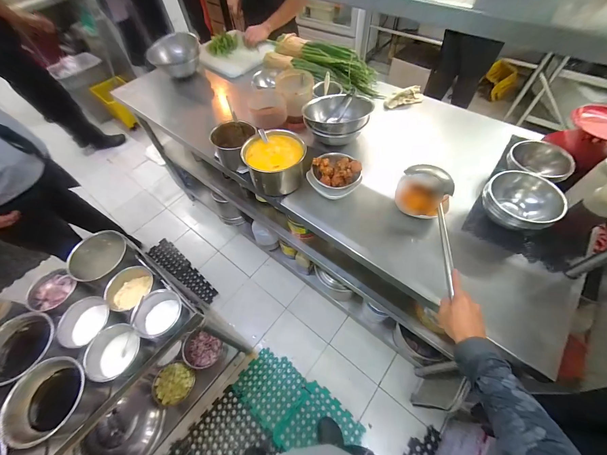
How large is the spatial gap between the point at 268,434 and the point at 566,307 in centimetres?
121.1

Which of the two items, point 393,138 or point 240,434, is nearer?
point 393,138

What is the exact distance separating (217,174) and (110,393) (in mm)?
1031

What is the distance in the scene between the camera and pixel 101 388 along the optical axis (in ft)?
1.92

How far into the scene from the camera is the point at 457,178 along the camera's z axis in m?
0.81

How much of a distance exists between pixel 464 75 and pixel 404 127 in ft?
4.68

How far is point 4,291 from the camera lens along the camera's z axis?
4.989 feet

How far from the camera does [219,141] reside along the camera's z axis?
2.928 feet

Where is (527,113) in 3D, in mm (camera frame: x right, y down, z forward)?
(1837, -933, 2102)

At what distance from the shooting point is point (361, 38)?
2346 mm

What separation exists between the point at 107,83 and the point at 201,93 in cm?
150.2

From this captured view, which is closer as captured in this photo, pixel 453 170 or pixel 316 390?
pixel 453 170

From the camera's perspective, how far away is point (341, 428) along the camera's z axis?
3.787ft

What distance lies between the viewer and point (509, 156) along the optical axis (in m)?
0.77

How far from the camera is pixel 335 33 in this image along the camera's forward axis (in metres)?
2.34

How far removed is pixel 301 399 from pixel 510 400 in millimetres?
1070

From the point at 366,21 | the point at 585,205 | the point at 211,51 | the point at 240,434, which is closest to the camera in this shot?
the point at 585,205

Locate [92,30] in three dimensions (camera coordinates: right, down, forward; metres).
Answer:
(-1.517, -1.421, 1.842)

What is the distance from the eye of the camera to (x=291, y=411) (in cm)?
120.0

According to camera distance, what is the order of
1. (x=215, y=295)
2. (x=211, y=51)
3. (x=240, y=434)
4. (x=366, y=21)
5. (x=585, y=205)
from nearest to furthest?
(x=585, y=205) → (x=240, y=434) → (x=211, y=51) → (x=215, y=295) → (x=366, y=21)

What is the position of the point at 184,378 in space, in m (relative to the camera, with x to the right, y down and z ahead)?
(-0.506, 0.639, 1.085)

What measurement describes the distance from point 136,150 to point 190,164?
36.50 inches

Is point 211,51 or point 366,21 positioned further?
point 366,21
